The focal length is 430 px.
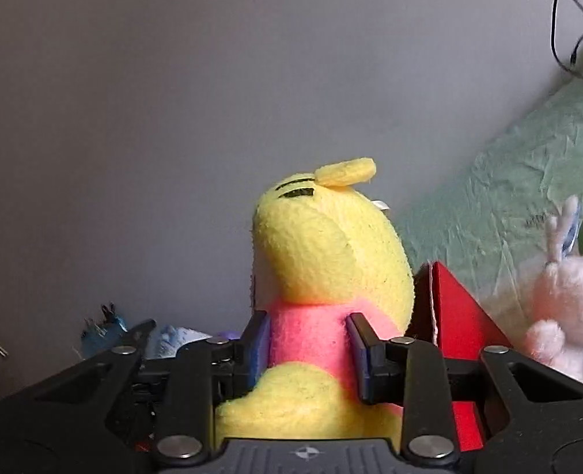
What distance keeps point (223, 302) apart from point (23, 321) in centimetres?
87.4

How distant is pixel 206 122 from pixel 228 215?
0.19 meters

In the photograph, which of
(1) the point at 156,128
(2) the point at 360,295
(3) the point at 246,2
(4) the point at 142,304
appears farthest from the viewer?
(4) the point at 142,304

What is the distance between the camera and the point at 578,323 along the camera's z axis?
216mm

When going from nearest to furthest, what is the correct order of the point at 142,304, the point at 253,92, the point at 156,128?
the point at 253,92, the point at 156,128, the point at 142,304

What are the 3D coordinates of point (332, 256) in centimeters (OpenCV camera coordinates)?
(1.3, 0.6, 13.2)

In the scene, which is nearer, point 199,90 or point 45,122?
point 199,90

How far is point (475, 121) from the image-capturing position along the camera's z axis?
0.61 m

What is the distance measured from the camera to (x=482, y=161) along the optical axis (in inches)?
23.60

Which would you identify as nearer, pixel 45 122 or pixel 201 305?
pixel 45 122

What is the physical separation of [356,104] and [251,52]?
185mm

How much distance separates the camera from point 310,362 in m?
0.11

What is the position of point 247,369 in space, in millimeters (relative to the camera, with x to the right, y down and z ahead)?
(-11, 31, 98)

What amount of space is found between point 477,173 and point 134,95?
59.6cm

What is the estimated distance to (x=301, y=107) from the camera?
663mm

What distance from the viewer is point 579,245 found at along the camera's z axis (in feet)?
0.90

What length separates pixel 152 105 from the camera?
0.72 m

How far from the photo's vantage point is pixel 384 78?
60.5 cm

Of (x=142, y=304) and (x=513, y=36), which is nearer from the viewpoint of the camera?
(x=513, y=36)

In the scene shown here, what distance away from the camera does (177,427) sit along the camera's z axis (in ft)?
0.21

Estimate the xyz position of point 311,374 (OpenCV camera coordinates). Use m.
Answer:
(0.005, 0.036, 0.108)

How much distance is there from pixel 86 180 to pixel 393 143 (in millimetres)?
638

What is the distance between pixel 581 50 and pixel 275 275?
62.5cm
